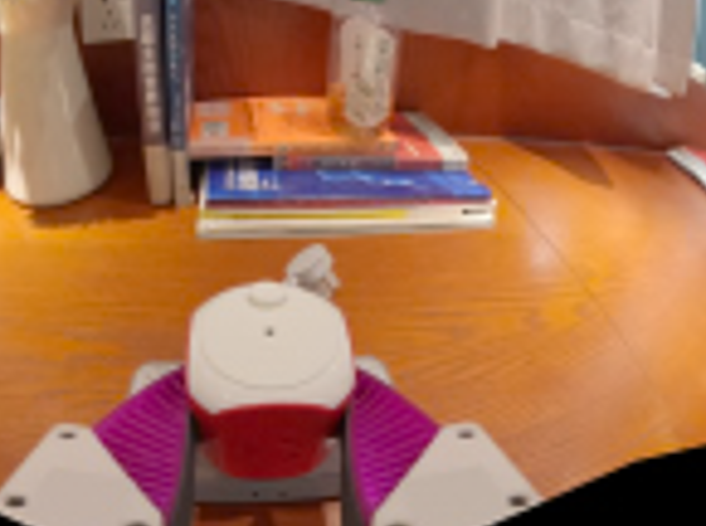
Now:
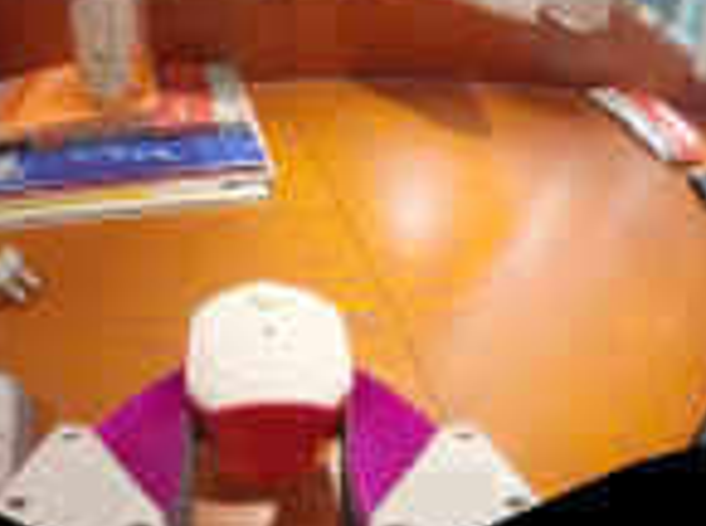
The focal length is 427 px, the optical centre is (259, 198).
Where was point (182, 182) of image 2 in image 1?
[432, 207]
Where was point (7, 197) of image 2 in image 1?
[268, 206]
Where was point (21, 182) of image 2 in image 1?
[283, 194]
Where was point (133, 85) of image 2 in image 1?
[384, 119]
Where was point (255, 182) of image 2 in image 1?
[484, 211]
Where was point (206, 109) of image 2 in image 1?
[430, 149]
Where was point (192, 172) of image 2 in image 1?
[438, 199]
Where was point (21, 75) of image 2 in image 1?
[230, 99]
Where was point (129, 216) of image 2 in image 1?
[389, 233]
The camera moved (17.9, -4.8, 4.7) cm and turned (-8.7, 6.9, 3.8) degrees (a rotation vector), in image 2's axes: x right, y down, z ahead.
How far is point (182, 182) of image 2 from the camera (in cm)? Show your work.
Same point in image 1: (432, 207)
Lens distortion: too large to triangulate
Estimated depth ≈ 35.0 cm
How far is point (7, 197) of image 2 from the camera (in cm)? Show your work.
Same point in image 1: (268, 206)
Lens distortion: too large to triangulate
Estimated depth ≈ 32.4 cm
